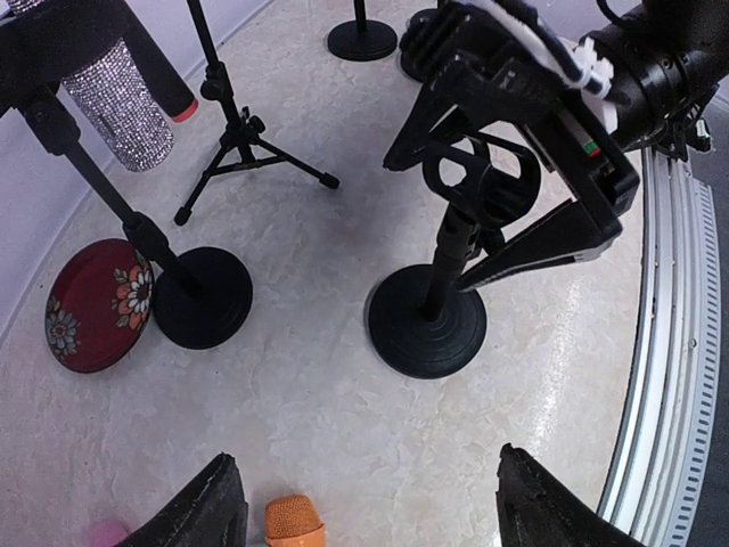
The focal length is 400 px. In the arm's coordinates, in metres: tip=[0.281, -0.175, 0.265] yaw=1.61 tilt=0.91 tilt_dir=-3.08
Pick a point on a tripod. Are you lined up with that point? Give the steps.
Tripod: at (244, 128)
Where the gripper would land if lowered vertically: (380, 462)
Gap right in the image ≈ -0.135 m
Gap up in the image ≈ 0.322 m
Image right, in the arm's axes = (cos(yaw), sin(yaw)) = (cos(1.61), sin(1.61)) = (-0.039, 0.999)
Image up, in the arm's axes = (-sin(yaw), cos(yaw)) = (-0.999, -0.039)
Move = gap right × image right + gap up × image up = -0.135 × (-0.039, 0.999) + 0.322 × (-0.999, -0.039) = (-0.316, -0.147) m
Target = tip + move = (0.281, -0.175) + (-0.316, -0.147) = (-0.035, -0.322) m
Length of the move = √((-0.316)² + (-0.147)²) = 0.349 m
Lined up (within 0.02 m)? 0.349 ≥ 0.02, so no
